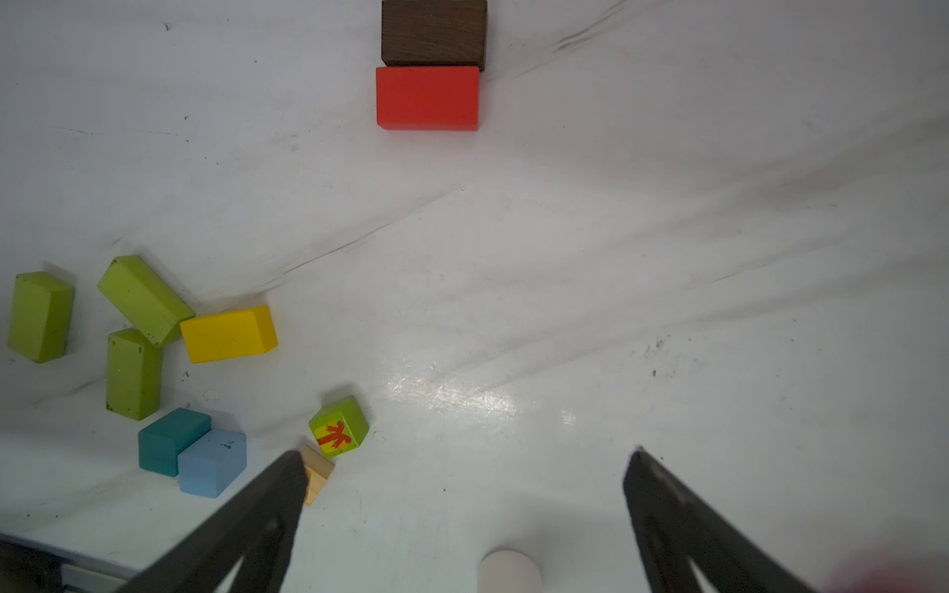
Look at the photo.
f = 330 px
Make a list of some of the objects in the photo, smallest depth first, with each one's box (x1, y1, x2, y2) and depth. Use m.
1. dark brown wooden block: [382, 0, 487, 71]; 0.186 m
2. red block: [376, 66, 479, 130]; 0.191 m
3. natural wooden block: [309, 396, 368, 459]; 0.231 m
4. yellow block: [180, 305, 278, 363]; 0.231 m
5. green rectangular block: [97, 255, 195, 347]; 0.237 m
6. light blue block: [177, 429, 247, 498]; 0.237 m
7. teal block: [138, 408, 211, 477]; 0.238 m
8. green rectangular block: [106, 329, 162, 421]; 0.248 m

